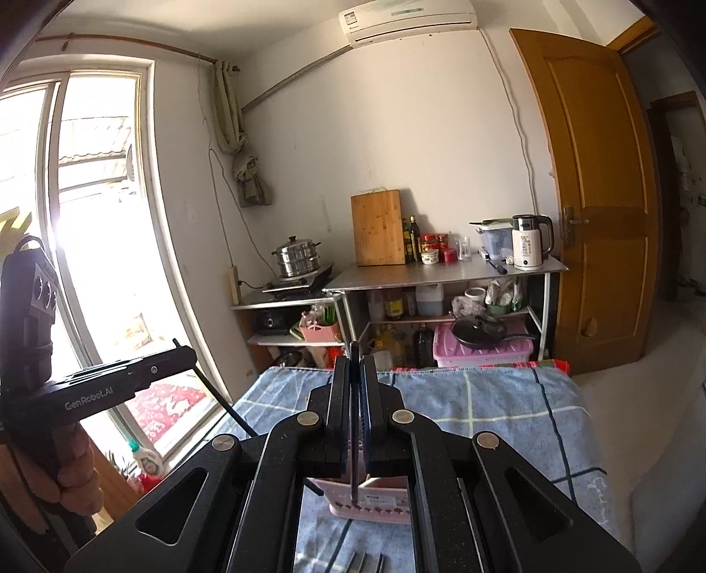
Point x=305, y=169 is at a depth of 64.3 in.
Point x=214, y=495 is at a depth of 1.8 in.
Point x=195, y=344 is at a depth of 54.6 in.
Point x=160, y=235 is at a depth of 46.7 in.
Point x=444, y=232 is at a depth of 59.4 in.
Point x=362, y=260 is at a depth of 65.6 in.
